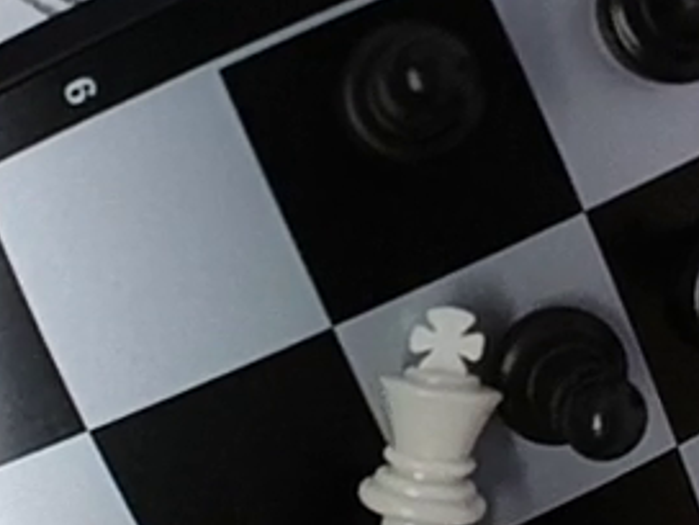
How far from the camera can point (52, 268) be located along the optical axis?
0.097 m

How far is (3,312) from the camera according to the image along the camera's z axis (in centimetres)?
9.8

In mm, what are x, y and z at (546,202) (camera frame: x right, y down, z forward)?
(22, -7, 97)

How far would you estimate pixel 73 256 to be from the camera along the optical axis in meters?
0.097

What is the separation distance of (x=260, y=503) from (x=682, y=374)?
52 mm

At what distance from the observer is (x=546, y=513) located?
0.101m

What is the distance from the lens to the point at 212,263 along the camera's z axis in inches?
3.84

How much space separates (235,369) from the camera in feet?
0.324

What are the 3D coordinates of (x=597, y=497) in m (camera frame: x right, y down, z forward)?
(0.030, 0.029, 0.101)

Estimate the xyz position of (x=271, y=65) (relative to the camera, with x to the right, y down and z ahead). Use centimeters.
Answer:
(-0.9, -2.2, 9.6)

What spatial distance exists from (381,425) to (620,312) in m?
0.030

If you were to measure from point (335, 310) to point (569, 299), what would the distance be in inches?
1.05

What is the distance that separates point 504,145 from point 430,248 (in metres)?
0.014

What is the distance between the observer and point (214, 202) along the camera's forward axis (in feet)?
0.318

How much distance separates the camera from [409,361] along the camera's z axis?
0.099 m

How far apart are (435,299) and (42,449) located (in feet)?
0.163

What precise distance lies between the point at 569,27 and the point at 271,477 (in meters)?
0.062

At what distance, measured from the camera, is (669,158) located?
97 millimetres
